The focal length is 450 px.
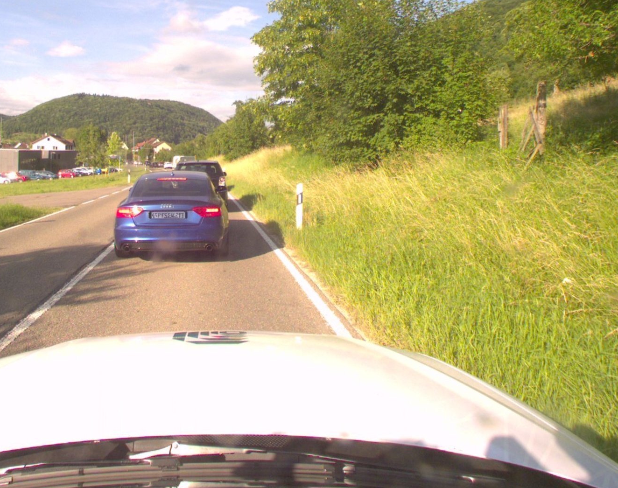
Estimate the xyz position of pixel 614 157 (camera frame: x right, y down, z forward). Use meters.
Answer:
(4.54, -1.40, 8.12)

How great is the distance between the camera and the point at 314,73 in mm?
19703

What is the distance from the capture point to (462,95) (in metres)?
16.1

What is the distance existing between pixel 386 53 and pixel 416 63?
1192 millimetres

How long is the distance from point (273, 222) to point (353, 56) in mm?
8865

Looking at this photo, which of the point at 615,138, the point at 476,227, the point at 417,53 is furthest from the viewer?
the point at 417,53

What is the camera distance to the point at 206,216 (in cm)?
649

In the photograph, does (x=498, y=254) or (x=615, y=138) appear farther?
(x=615, y=138)

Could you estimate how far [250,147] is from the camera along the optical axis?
56181mm

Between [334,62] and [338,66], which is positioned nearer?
[338,66]

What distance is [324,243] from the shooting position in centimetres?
790

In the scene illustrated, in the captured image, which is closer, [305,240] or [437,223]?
[437,223]

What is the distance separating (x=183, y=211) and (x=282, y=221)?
4382 mm

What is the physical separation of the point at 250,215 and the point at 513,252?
26.8 feet

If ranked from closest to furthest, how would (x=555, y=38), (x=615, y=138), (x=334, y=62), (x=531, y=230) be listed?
1. (x=531, y=230)
2. (x=555, y=38)
3. (x=615, y=138)
4. (x=334, y=62)

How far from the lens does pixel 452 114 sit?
16.3 meters

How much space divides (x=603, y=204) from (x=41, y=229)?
9.96 meters

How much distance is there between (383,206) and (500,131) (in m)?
7.57

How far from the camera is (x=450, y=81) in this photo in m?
16.4

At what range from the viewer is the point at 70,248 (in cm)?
745

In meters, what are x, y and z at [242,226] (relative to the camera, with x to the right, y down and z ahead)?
(-1.61, -0.38, 10.65)

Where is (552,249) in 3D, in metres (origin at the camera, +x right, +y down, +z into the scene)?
(2.64, -0.01, 6.02)

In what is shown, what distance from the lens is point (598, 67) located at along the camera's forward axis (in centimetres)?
967
